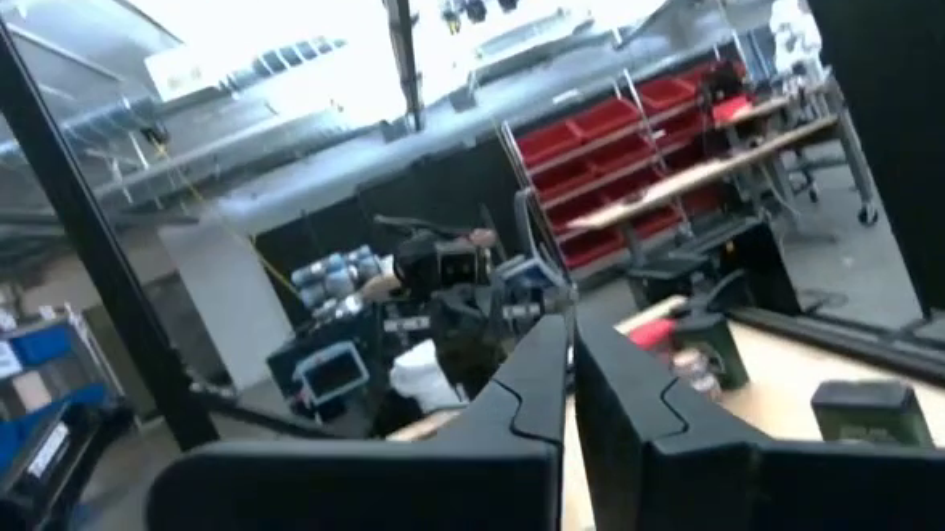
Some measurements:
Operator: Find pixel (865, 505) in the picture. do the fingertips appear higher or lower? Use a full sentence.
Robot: The fingertips are higher in the picture.
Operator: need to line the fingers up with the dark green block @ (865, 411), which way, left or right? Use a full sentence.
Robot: Compared with the jaws, the dark green block @ (865, 411) is off to the right.
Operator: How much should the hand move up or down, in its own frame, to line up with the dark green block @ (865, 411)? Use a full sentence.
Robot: To line the gripper up with the dark green block @ (865, 411) in its own frame, it must move 16.8 cm down.
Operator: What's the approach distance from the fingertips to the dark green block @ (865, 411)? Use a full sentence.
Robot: Along the tool axis, the dark green block @ (865, 411) sits beyond the tool tip by 18.4 cm.
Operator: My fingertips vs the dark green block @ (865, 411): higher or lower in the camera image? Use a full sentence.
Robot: The fingertips are higher in the camera image.
